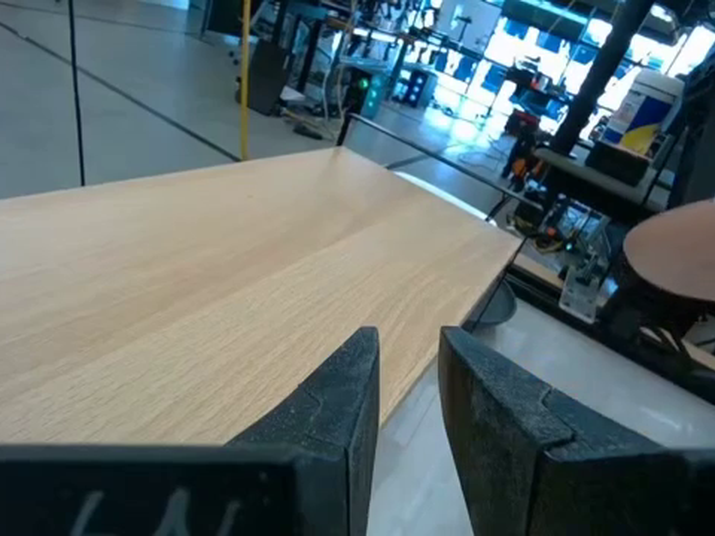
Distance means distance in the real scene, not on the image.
The vector from the spot at 116,61 to the spot at 215,276 has a length of 169.7 inches.
The vector from the spot at 511,313 to the spot at 657,374 has a length of 8.5 inches.
The vector from the spot at 477,477 to the spot at 182,253 has a length of 7.5 inches.
The spot at 182,253 has a depth from the camera of 9.2 inches.
The distance from the camera to the spot at 37,82 is 116.3 inches.
The camera depth at the spot at 657,374 is 24.1 inches.
The image puts the spot at 511,313 at a depth of 23.3 inches.
From the viewpoint of this photo, the spot at 477,477 is 3.1 inches away.
